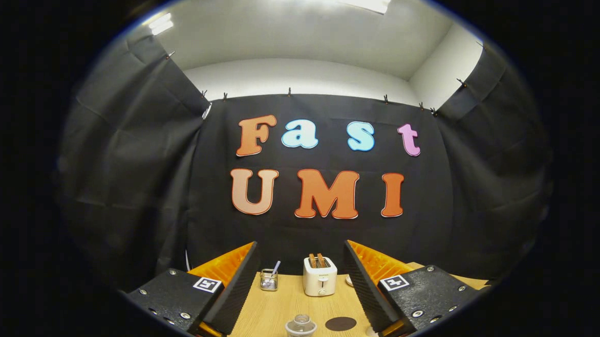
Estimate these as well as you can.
distance camera the surface at x=252, y=289
Give it in meters. A rough figure will do.
0.50 m
Between the surface at x=212, y=155 and the toaster at x=320, y=279, how far is it in meters? A rough figure will do.
0.98 m
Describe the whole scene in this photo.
A wide fisheye view shows a wooden table with a white toaster and a few small items on it, in front of a black cloth backdrop. Large colourful letters on the backdrop spell out "Fast UMI". Two black and orange gripper fingers with square black-and-white markers reach in from the lower edge.
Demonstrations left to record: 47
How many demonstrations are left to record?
There are 47 demonstrations left to record.
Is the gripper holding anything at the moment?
No, the gripper's jaws are open and not holding anything.
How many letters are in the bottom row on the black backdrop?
There are three letters in the bottom row.
For my depth test, please say which of the toaster at x=320, y=279 and the surface at x=325, y=66 is the farther object.
the surface at x=325, y=66
